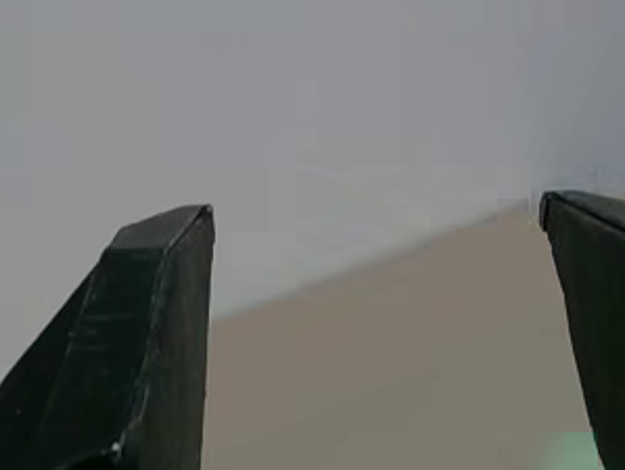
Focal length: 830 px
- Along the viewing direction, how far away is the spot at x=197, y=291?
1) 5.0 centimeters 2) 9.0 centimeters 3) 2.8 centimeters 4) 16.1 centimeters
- 2
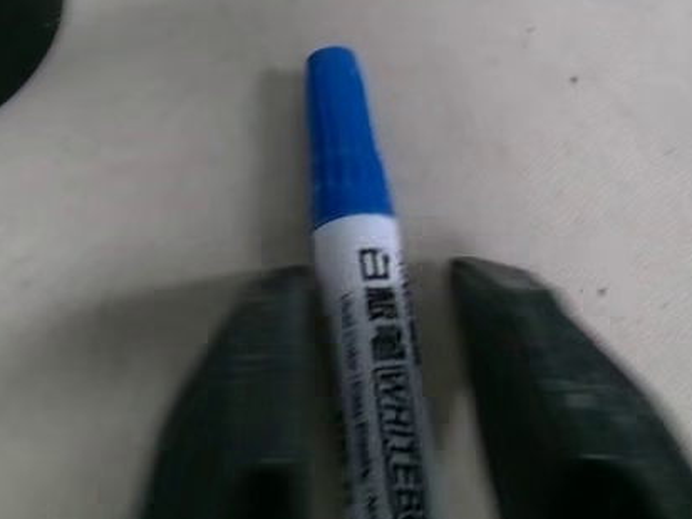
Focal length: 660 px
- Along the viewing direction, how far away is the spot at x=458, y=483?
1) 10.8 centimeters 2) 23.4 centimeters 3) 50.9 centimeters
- 1
